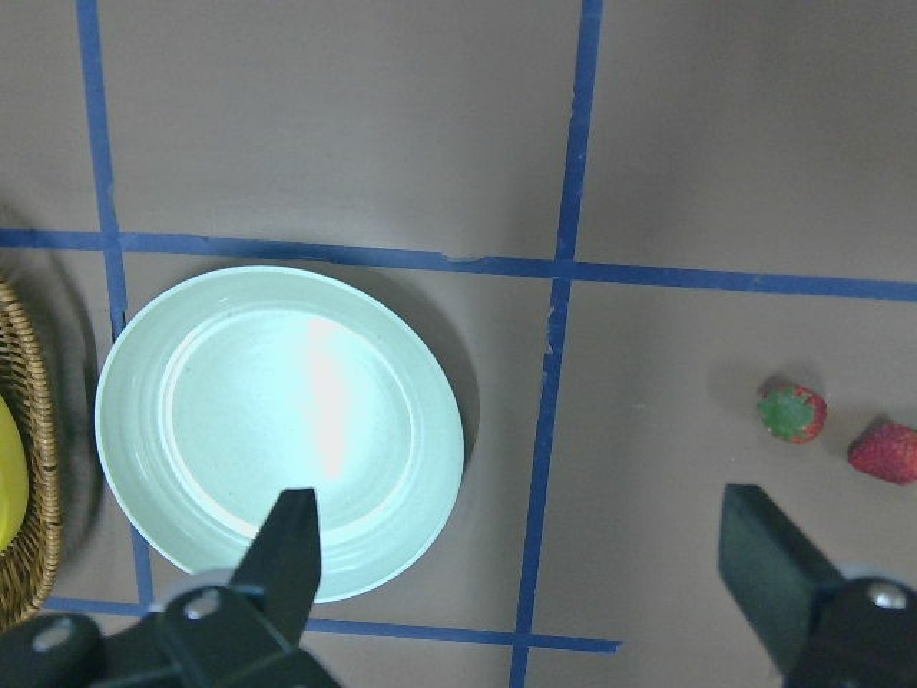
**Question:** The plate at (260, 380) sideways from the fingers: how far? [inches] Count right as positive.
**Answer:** -5.1

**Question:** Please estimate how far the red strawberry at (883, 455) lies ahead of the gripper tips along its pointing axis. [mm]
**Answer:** 188

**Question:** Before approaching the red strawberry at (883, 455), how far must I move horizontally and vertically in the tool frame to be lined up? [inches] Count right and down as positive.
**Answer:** (7.9, 2.3)

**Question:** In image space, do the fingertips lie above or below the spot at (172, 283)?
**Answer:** below

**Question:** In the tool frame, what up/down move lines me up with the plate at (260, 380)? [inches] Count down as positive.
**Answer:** 1.0

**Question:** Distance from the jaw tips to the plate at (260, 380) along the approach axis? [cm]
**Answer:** 20.3

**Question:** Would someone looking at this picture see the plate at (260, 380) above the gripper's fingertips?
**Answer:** yes

